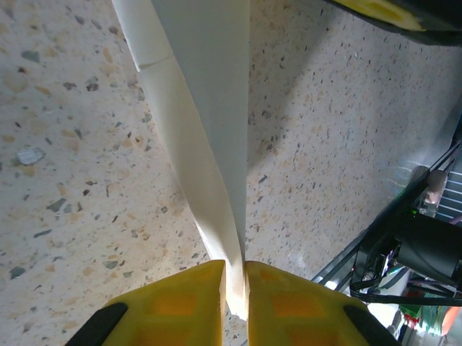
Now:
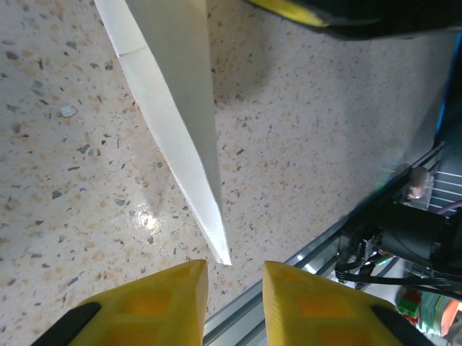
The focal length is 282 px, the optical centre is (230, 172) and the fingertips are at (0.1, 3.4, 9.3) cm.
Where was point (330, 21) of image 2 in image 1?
[431, 26]
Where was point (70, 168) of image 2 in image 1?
[37, 234]
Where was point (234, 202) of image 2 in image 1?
[253, 239]
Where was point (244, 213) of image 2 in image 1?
[262, 248]
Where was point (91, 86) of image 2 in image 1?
[65, 117]
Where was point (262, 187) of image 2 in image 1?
[284, 215]
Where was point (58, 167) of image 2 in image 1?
[18, 236]
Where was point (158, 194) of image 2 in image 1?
[161, 245]
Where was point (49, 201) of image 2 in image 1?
[6, 282]
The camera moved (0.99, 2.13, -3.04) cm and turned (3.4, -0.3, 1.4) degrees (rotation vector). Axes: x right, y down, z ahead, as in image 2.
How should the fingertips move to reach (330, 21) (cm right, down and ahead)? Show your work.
Same point in image 1: (431, 26)
Lens distortion: small
Corrected for the turn = (431, 26) rotated by (-3.4, 0.3, -1.4) degrees = (424, 41)
Shift in x = 424 - 330 = 94 px
Pixels from centre = 424 - 230 = 194 px
Depth = (focal length * move right - pixels from centre * move ahead) / shift = (282 * 0.99 - 194 * (-3.04)) / 94 = (279.18 - (-589.76)) / 94 = 868.94 / 94 = 9.2 cm
Right of the camera = (x - centre x) * depth / focal length = (330 - 230) * 9.2 / 282 = 3.3 cm
Down from the camera = (y - centre y) * depth / focal length = (21 - 172) * 9.2 / 282 = -4.9 cm
From the fingertips = (right, down, depth) - fingertips = (3.3, -4.9, 9.2) - (0.1, 3.4, 9.3) = (3.2, -8.3, -0.1) cm
Between the fingers? no
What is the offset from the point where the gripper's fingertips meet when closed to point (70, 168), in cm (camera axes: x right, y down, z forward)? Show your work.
Same point in image 1: (37, 234)
Lens distortion: small
Corrected for the turn = (37, 234) rotated by (-3.4, 0.3, -1.4) degrees = (38, 256)
Shift in y = 256 - 168 = 88 px
Pixels from centre = 256 - 172 = 84 px
Depth = (focal length * move down - pixels from centre * move ahead) / shift = (282 * 2.13 - 84 * (-3.04)) / 88 = (600.66 - (-255.36)) / 88 = 856.02 / 88 = 9.7 cm
Right of the camera = (x - centre x) * depth / focal length = (70 - 230) * 9.7 / 282 = -5.5 cm
Down from the camera = (y - centre y) * depth / focal length = (168 - 172) * 9.7 / 282 = -0.1 cm
From the fingertips = (right, down, depth) - fingertips = (-5.5, -0.1, 9.7) - (0.1, 3.4, 9.3) = (-5.6, -3.5, 0.4) cm
Between the fingers? no
